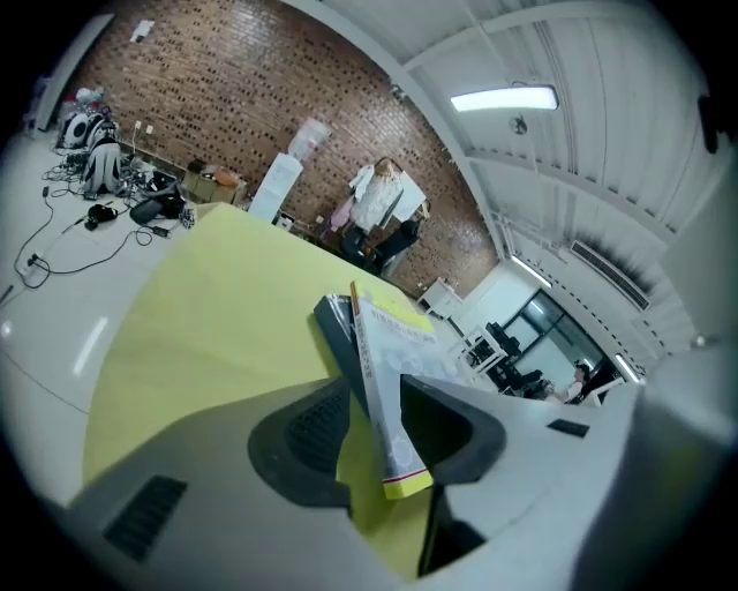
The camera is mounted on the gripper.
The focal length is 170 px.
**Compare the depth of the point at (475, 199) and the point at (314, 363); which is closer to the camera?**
the point at (314, 363)

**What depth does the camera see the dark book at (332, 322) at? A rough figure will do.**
roughly 215 mm

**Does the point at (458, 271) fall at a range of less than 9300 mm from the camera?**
yes

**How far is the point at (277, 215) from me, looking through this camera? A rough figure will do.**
roughly 1834 mm

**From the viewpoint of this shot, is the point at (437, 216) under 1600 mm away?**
no

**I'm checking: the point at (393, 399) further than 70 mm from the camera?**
yes

